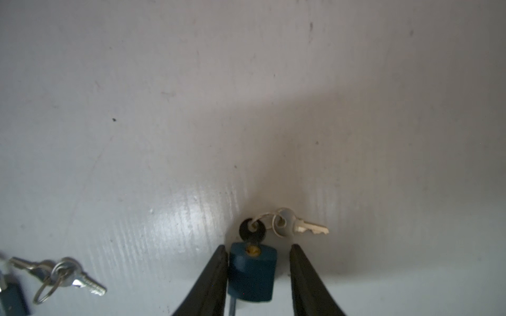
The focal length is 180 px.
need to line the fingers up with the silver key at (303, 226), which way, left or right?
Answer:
Should be right.
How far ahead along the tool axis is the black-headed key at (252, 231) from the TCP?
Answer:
0.006 m or so.
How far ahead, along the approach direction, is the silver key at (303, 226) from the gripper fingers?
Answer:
Close to 0.007 m.
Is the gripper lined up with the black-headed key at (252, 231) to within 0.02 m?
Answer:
yes
